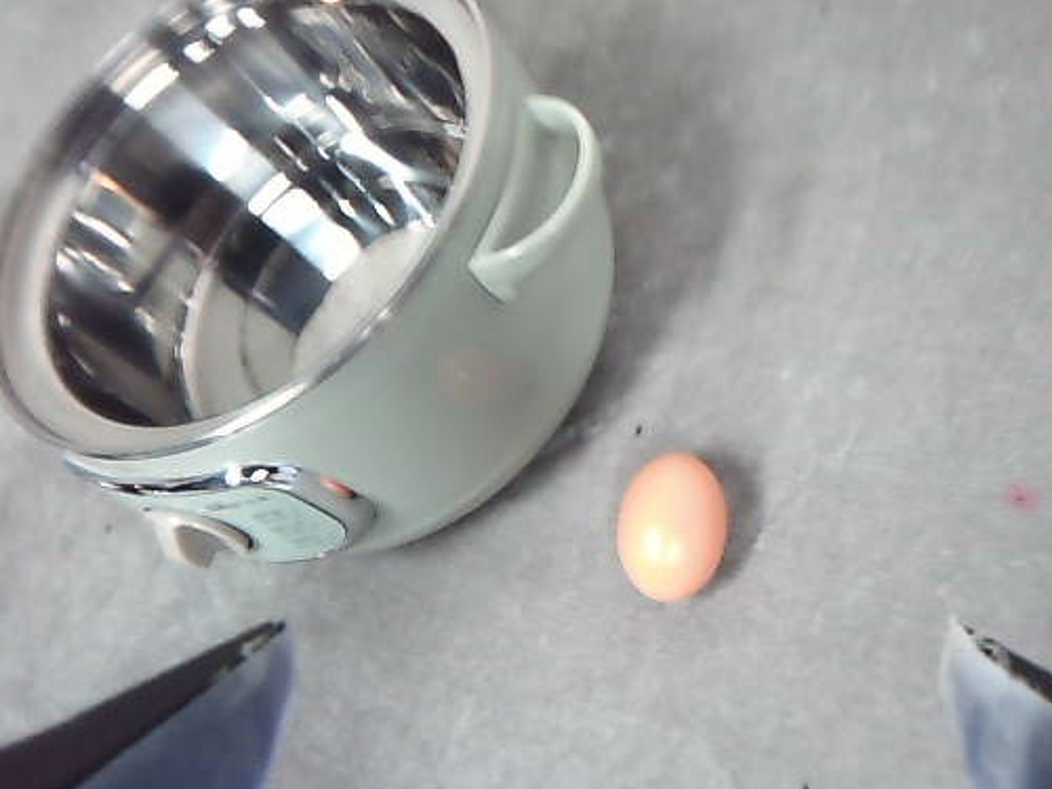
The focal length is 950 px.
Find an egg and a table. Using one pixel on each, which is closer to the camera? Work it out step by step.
Egg: pixel (676, 527), depth ≈ 35.7 cm
Table: pixel (960, 278), depth ≈ 39.4 cm
Comparison: 35.7 < 39.4
Closer: egg
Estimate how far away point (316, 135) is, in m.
0.444
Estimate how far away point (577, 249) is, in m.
0.361
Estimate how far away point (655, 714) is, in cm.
37.0
